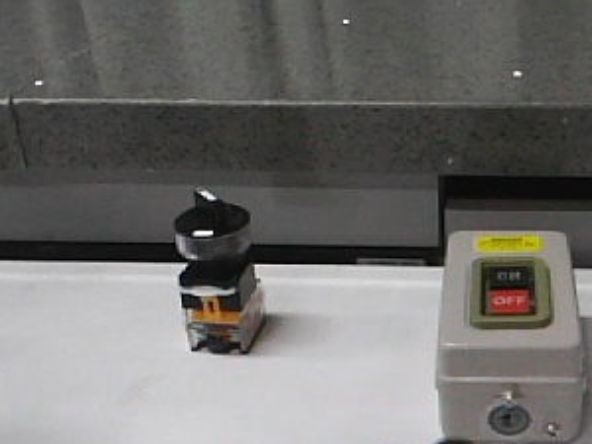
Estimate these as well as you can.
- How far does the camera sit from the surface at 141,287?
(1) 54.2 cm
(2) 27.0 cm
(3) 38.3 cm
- 1
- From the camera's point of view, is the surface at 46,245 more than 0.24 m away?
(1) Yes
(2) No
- 1
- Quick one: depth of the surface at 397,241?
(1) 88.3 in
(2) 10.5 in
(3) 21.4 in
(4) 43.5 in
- 3
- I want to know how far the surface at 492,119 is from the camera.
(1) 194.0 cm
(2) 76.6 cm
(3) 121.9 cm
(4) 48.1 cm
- 4
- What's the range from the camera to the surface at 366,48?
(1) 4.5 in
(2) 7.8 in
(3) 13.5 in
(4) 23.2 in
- 4
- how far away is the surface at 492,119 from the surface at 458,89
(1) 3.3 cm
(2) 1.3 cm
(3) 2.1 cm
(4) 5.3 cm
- 1
